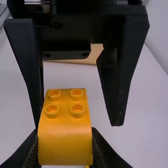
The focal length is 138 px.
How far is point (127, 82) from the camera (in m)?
0.10
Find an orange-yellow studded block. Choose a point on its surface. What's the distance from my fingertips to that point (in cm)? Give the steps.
Where the fingertips would meet: at (65, 135), depth ≈ 9.5 cm
Orange-yellow studded block: at (64, 143), depth ≈ 7.6 cm
Forward = object depth - fingertip depth = 7.6 - 9.5 = -1.9 cm
Right of the fingertips ≈ 0.0 cm
Down from the fingertips ≈ -0.2 cm
Total distance = √(forward² + right² + down²) = √((-1.9)² + 0.0² + (-0.2)²) = 1.9 cm
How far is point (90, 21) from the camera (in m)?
0.10
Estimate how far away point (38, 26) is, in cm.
10.4
